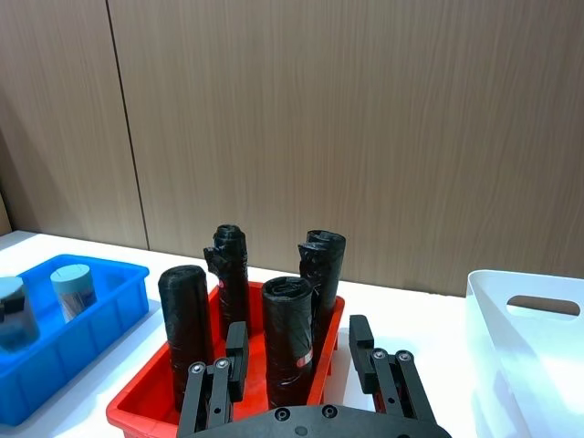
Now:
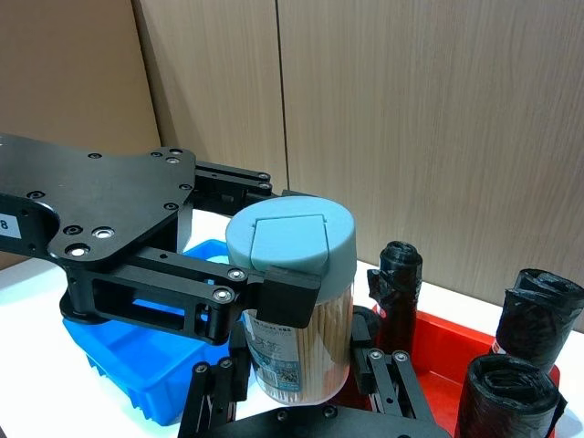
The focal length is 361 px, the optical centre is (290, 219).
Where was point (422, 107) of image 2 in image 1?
[245, 126]
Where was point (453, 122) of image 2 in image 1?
[268, 137]
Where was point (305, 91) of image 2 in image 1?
[148, 114]
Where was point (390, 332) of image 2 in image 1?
[230, 299]
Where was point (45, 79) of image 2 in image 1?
out of view
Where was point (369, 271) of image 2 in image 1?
[205, 249]
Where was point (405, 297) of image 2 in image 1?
[235, 266]
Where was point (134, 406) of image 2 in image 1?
out of view
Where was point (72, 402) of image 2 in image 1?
out of view
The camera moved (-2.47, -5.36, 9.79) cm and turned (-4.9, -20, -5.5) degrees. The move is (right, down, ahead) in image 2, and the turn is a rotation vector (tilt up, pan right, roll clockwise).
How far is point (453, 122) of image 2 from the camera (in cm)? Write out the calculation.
In image 1: (268, 137)
Lens distortion: small
Without the rotation = (268, 137) rotated by (4.9, 20, 5.5) degrees = (408, 103)
Parallax in x = 408 - 453 = -45 px
Pixels from centre = 408 - 290 = 118 px
Depth = (focal length * move right - pixels from centre * move ahead) / parallax = (361 * (-2.47) - 118 * 9.79) / (-45) = (-891.67 - 1155.22) / (-45) = -2046.89 / (-45) = 45.5 cm
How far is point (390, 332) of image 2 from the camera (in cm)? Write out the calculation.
In image 1: (230, 299)
Lens distortion: small
Without the rotation = (230, 299) rotated by (4.9, 20, 5.5) degrees = (351, 267)
Parallax in y = 267 - 332 = -65 px
Pixels from centre = 267 - 219 = 48 px
Depth = (focal length * move down - pixels from centre * move ahead) / parallax = (361 * (-5.36) - 48 * 9.79) / (-65) = (-1934.96 - 469.92) / (-65) = -2404.88 / (-65) = 37.0 cm
